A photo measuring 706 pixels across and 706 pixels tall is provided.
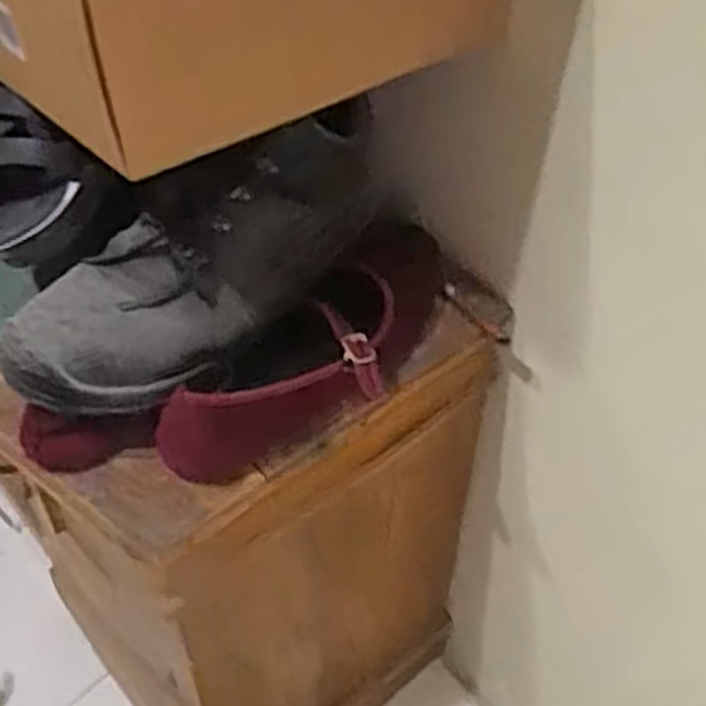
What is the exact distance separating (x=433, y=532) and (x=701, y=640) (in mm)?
238

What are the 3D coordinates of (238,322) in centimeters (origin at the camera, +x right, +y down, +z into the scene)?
(-7.1, -1.9, 57.2)

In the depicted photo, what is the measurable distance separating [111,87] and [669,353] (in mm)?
398

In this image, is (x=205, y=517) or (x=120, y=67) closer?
(x=120, y=67)

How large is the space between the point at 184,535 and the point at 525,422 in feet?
1.003

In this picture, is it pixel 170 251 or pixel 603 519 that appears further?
pixel 603 519

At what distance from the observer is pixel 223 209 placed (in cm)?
55.7

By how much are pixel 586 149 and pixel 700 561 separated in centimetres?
33.7

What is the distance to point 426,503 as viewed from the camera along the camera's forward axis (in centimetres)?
79.4

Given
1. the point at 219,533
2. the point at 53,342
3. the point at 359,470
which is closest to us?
the point at 53,342

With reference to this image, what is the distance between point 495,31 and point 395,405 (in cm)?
25.0

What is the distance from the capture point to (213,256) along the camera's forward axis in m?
0.569

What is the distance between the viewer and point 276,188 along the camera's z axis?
1.832 ft

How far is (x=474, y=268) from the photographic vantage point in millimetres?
730

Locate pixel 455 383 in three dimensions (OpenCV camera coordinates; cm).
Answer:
(7.5, 2.2, 68.8)

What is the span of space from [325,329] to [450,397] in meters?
0.125

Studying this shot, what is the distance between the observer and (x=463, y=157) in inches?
27.19

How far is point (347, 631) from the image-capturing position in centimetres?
83.2

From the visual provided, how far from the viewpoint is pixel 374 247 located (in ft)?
1.942

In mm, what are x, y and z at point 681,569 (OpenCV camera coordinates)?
(249, 164, 720)

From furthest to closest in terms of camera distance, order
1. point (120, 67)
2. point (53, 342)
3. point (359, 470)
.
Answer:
point (359, 470)
point (53, 342)
point (120, 67)

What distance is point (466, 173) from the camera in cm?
70.0

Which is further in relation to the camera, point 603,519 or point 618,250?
point 603,519
